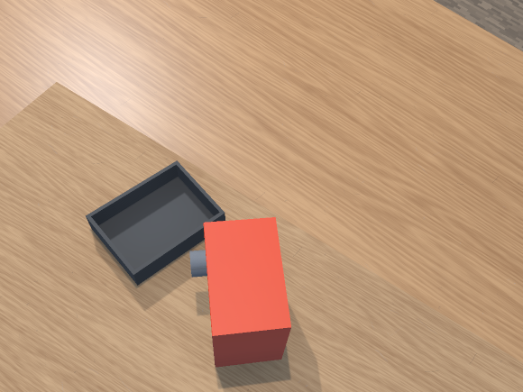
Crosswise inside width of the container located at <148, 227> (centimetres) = 7.6
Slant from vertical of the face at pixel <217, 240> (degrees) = 90
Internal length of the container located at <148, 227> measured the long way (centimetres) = 10.4
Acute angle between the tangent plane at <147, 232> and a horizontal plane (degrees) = 0
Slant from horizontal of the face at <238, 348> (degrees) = 90
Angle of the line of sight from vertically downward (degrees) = 32
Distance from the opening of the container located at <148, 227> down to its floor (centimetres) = 2.3
